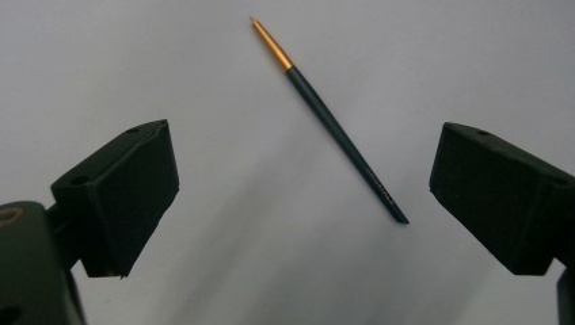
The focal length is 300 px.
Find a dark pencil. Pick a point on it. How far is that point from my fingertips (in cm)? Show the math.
Where the fingertips would meet: pixel (300, 149), depth: about 10.8 cm
Dark pencil: pixel (339, 129), depth: about 16.7 cm
Forward = object depth - fingertip depth = 16.7 - 10.8 = 5.9 cm
Right of the fingertips: about 2.5 cm
Down from the fingertips: about -1.4 cm
Distance = sqrt(forward^2 + right^2 + down^2) = sqrt(5.9^2 + 2.5^2 + (-1.4)^2) = 6.6 cm
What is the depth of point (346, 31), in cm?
17.5
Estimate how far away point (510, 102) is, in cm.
17.2
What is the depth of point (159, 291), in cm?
15.7
